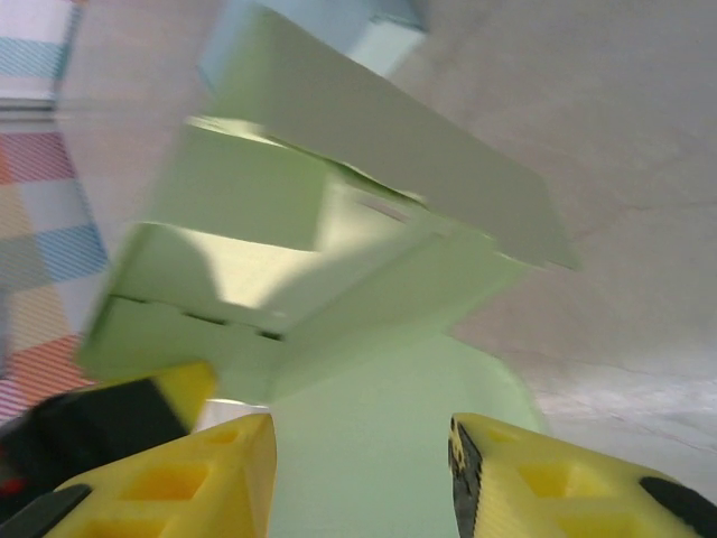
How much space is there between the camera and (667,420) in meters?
0.216

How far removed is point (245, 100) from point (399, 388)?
0.125 metres

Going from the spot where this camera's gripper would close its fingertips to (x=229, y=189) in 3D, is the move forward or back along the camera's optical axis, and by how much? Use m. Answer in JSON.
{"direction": "forward", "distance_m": 0.023}

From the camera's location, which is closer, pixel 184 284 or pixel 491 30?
pixel 184 284

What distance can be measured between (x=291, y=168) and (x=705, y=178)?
0.575 feet

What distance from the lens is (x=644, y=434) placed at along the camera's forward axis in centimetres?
22.4

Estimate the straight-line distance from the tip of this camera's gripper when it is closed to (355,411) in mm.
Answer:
105

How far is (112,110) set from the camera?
0.560 metres

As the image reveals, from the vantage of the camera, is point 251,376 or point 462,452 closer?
point 462,452

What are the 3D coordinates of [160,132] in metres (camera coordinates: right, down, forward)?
(-0.214, -0.153, 0.487)

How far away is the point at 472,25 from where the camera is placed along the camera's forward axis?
231mm

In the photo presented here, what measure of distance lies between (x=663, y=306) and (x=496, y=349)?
9.3 cm

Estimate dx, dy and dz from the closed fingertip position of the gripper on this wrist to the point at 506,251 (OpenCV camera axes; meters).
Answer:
(0.037, -0.040, 0.016)

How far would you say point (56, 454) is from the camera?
17.9 centimetres

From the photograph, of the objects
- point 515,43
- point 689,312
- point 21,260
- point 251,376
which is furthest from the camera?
point 21,260

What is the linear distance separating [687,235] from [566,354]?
85 millimetres

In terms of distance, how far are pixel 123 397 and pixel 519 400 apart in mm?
172

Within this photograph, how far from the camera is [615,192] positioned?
0.206m

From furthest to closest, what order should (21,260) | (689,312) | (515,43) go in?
1. (21,260)
2. (515,43)
3. (689,312)

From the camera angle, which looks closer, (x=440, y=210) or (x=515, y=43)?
(x=440, y=210)

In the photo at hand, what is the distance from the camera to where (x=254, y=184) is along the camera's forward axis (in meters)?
0.118

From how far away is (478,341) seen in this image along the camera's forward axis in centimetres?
27.8

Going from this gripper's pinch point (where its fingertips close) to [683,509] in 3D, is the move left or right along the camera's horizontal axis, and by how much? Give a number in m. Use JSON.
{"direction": "right", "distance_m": 0.042}

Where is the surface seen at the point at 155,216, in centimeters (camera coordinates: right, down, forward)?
(-4.8, -1.3, 10.6)

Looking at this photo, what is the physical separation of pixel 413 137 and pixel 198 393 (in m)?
0.179

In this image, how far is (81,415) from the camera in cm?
19.1

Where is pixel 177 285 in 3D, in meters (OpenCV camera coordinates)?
(-0.082, 0.007, 0.204)
